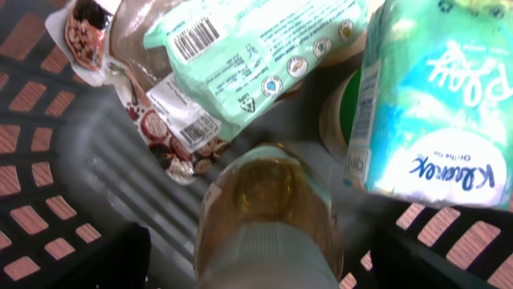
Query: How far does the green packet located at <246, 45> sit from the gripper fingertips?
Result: ~4.1 inches
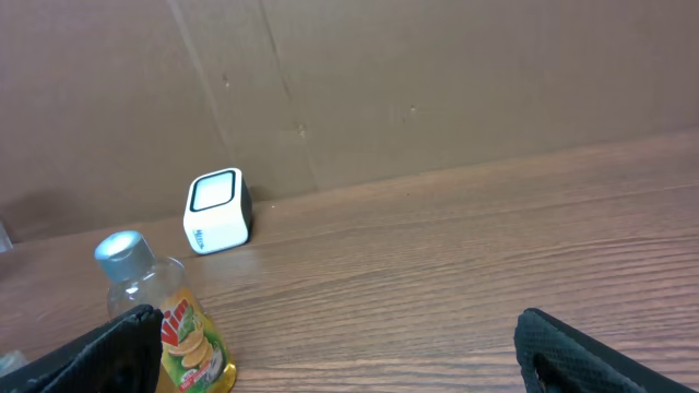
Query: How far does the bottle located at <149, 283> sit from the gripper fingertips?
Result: ~8.6 inches
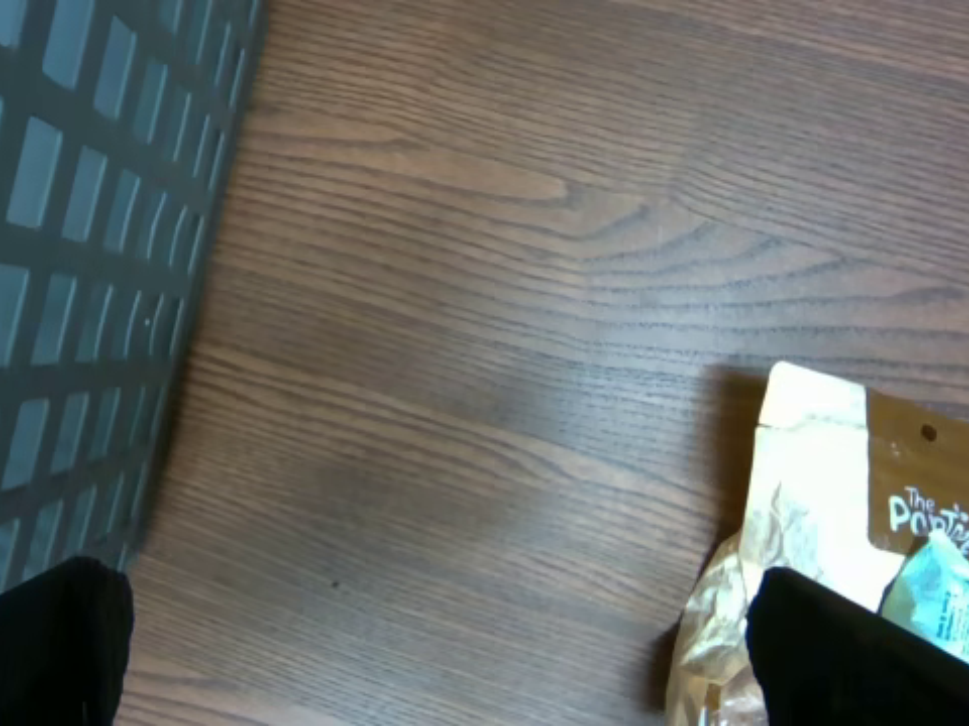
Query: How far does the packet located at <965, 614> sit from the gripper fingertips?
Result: ~9.7 inches
